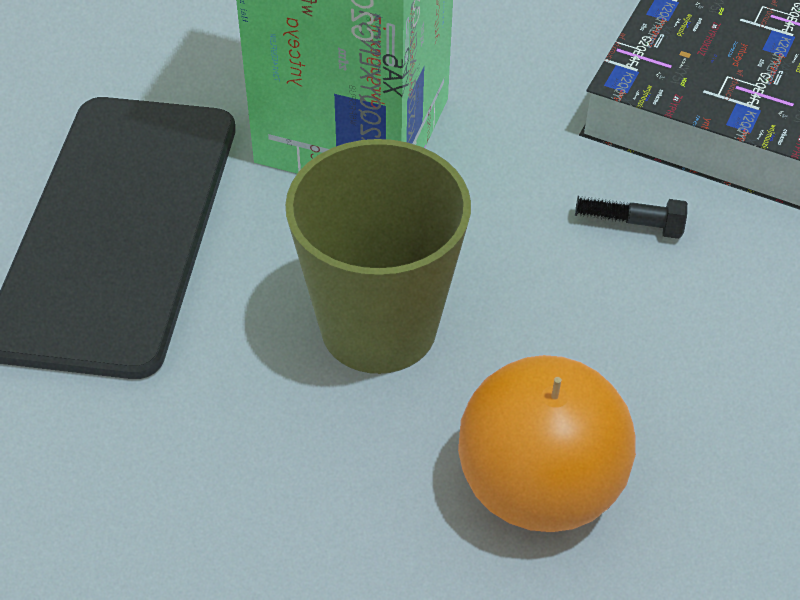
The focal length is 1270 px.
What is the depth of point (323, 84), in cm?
55.2
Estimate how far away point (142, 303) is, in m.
0.541
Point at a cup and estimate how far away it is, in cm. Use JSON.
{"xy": [378, 228], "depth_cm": 53.5}
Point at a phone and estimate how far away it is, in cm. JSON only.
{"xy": [114, 238], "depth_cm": 56.4}
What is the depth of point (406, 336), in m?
0.507
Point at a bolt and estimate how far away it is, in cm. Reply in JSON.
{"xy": [639, 214], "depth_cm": 57.3}
